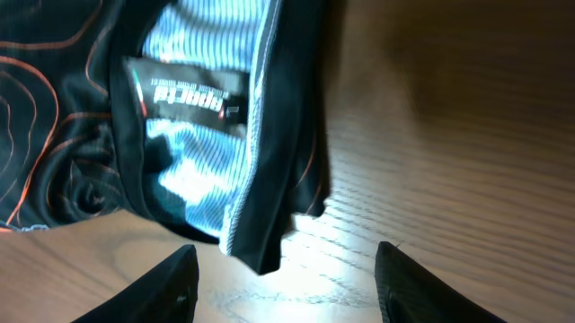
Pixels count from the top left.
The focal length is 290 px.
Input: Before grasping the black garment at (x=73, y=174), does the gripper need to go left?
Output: yes
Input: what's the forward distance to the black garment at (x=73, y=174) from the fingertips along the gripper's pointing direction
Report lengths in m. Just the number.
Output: 0.083
